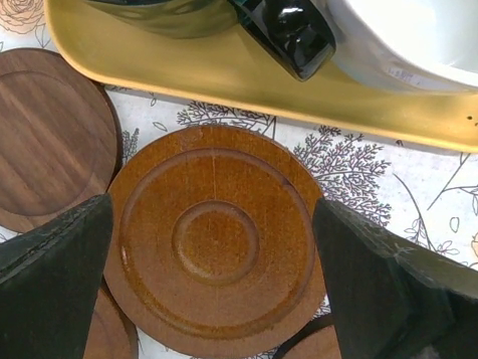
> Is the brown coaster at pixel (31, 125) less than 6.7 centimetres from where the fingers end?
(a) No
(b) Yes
a
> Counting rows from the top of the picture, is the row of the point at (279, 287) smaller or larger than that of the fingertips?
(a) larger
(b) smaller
a
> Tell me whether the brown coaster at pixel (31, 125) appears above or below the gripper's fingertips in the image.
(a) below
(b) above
b
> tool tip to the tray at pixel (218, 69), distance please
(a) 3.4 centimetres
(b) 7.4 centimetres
b
